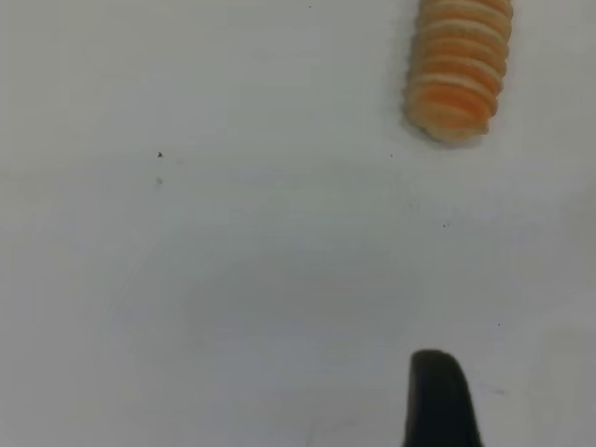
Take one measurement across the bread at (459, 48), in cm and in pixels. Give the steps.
Actual span ≈ 6.4 cm
Edges: (413, 42), (507, 56)
Span in pixels = sqrt((507 - 413)^2 + (56 - 42)^2) = 95 px
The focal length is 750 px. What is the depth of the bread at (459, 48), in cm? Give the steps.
Depth = focal length * actual span / span in pixels = 750 * 6.4 / 95 = 50.5 cm
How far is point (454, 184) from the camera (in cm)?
49.4
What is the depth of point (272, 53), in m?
0.543
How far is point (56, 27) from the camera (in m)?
0.554
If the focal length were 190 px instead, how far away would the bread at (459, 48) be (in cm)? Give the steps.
Depth = focal length * actual span / span in pixels = 190 * 6.4 / 95 = 12.8 cm
